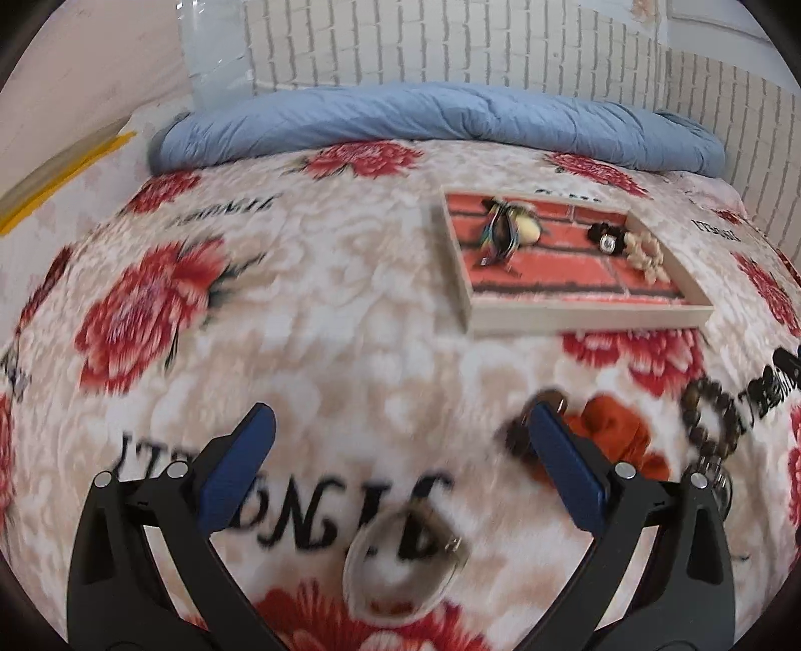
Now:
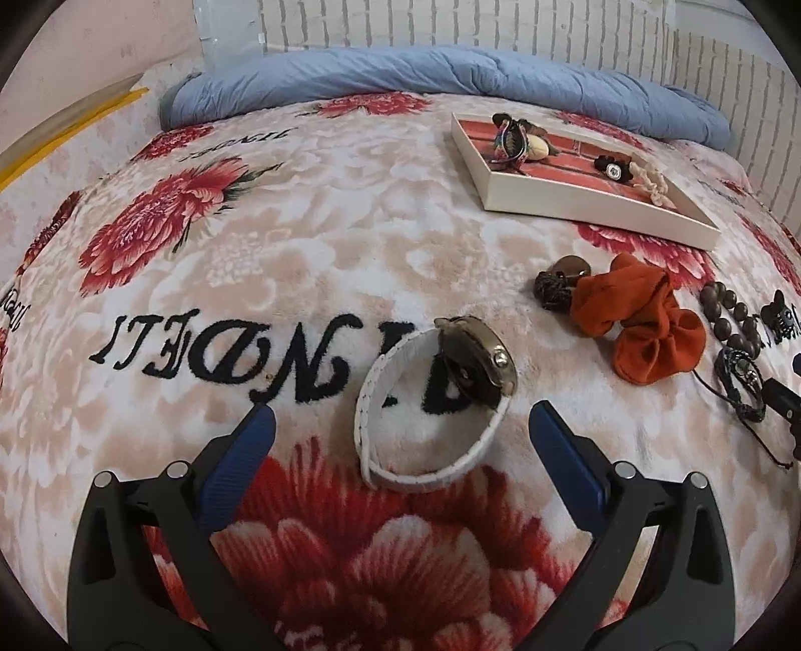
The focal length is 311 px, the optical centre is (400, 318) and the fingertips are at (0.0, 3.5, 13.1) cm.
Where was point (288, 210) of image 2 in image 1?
[270, 333]
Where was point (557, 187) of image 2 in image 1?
[543, 309]
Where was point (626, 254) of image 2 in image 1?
[606, 393]
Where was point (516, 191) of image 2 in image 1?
[499, 316]
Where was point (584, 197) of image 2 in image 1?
[571, 313]
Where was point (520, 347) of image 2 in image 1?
[485, 501]
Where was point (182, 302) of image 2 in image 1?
[182, 437]
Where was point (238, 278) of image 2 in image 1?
[230, 422]
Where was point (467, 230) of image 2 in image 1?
[447, 367]
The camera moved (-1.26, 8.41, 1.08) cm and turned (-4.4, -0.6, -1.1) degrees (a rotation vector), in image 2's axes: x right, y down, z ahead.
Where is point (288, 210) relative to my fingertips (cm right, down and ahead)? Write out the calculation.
Match in image 1: (270, 333)
Lens distortion: too large to triangulate
Depth by eye ≈ 24.5 cm
Right of the camera ≈ -9.7 cm
Down from the camera ≈ -9.4 cm
From the fingertips = (right, down, depth) − fingertips = (-9.7, -9.4, 24.5) − (0.0, 3.5, 13.1) = (-9.7, -12.9, 11.4) cm
Would the fingertips close on that exact spot? no
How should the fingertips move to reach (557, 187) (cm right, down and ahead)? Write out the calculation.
Match in image 1: (543, 309)
Lens distortion: too large to triangulate
Depth by eye ≈ 21.2 cm
Right of the camera ≈ 12.8 cm
Down from the camera ≈ -10.7 cm
From the fingertips = (right, down, depth) − fingertips = (12.8, -10.7, 21.2) − (0.0, 3.5, 13.1) = (12.8, -14.2, 8.1) cm
Would the fingertips close on that exact spot? no
